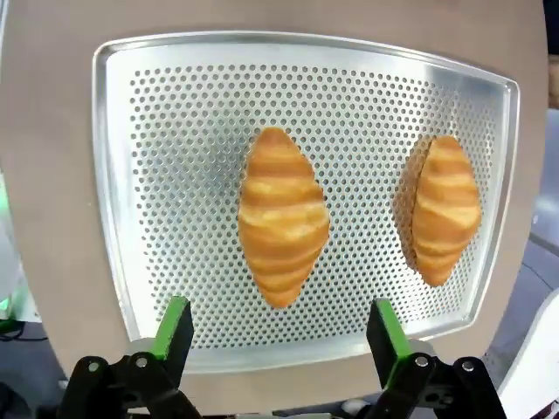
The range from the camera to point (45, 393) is 1327 mm.
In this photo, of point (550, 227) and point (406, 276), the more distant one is point (550, 227).
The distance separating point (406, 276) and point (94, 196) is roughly 305 mm.
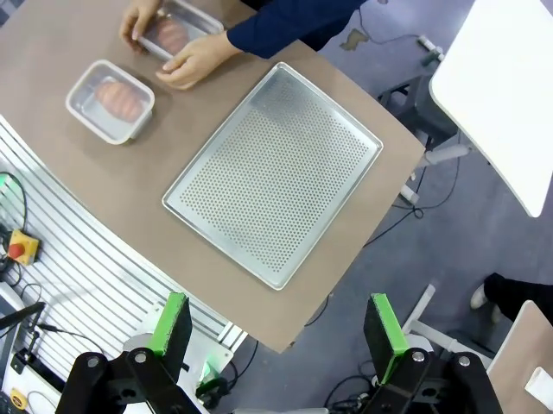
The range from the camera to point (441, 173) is 1722 mm.
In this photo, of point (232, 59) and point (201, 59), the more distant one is point (232, 59).
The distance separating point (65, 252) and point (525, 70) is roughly 1626 mm.
